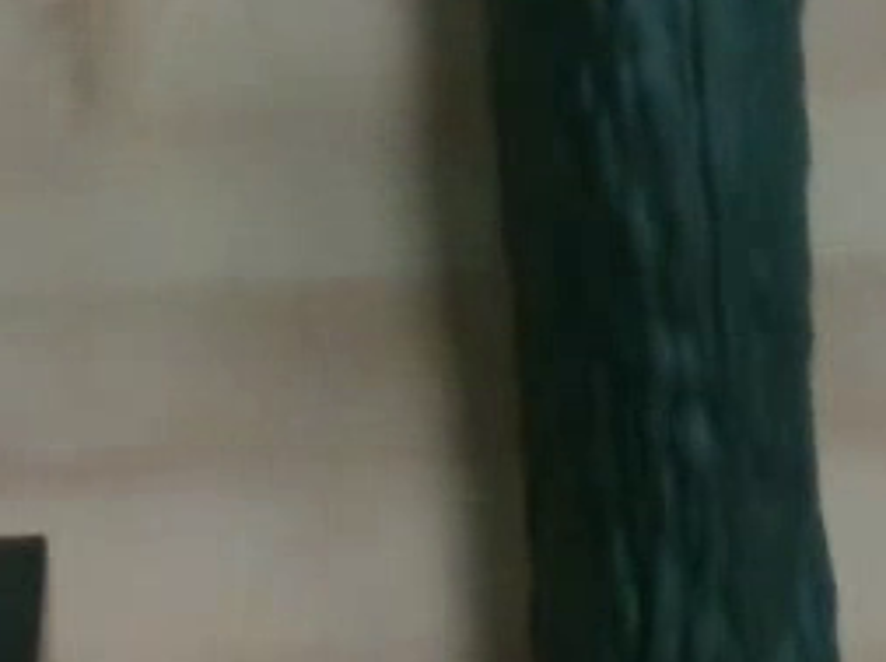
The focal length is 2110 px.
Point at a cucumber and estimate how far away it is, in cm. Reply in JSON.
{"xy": [646, 82], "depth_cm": 25.3}
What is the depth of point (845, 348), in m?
0.281
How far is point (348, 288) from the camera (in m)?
0.289
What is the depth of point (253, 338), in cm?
28.9
